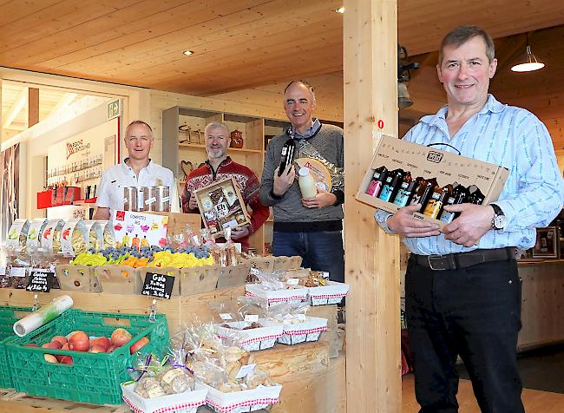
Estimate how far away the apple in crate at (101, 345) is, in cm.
208.6
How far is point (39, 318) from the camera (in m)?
2.211
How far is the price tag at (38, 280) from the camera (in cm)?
252.3
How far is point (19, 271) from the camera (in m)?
2.717
